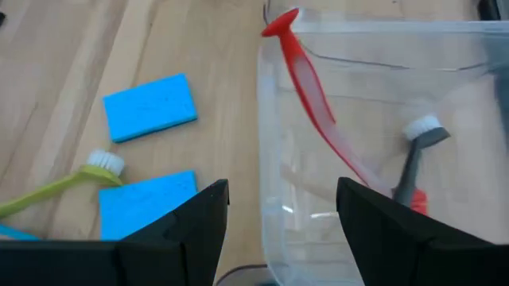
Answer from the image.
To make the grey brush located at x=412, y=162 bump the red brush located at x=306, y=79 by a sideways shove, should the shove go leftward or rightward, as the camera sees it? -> Leftward
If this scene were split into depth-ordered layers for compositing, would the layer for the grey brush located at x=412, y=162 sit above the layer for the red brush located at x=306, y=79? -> No
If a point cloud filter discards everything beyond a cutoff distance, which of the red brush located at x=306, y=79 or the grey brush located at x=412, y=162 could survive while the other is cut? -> The red brush
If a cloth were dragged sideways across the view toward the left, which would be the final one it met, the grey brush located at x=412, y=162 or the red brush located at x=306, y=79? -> The red brush
